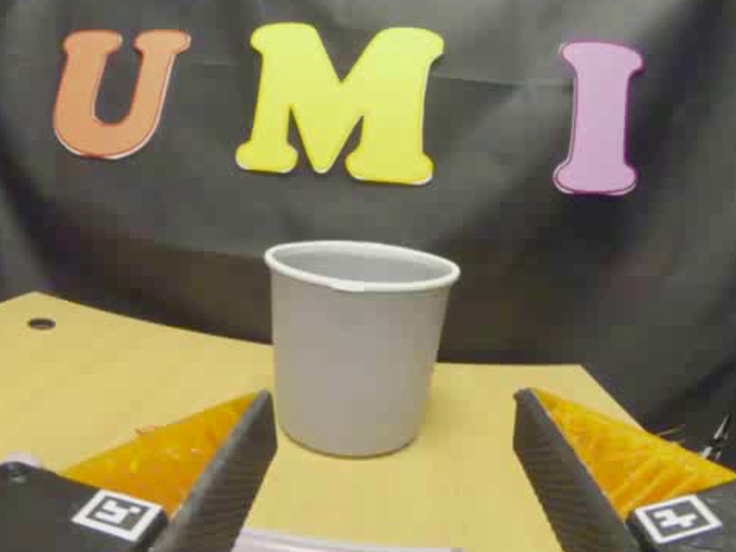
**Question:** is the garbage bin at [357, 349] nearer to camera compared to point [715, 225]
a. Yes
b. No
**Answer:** a. Yes

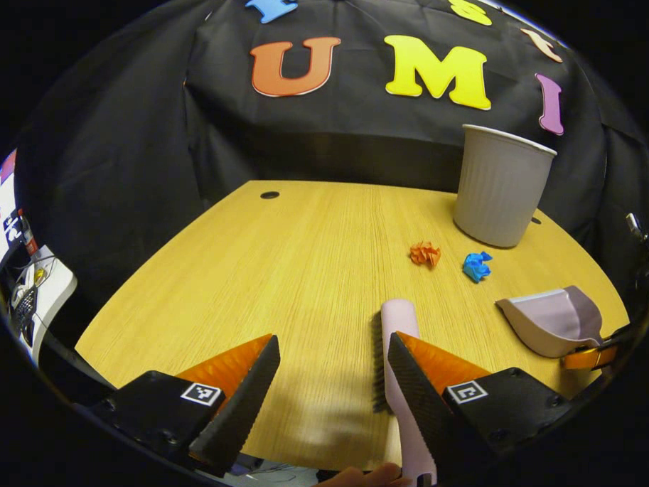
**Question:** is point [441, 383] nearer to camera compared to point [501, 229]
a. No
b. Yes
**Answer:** b. Yes

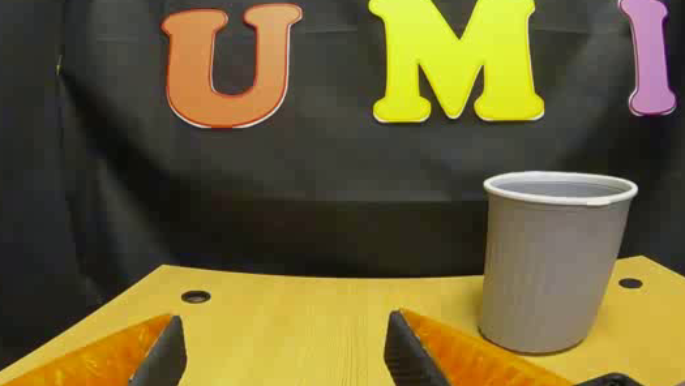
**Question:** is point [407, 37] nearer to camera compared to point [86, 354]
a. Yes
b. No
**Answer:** b. No

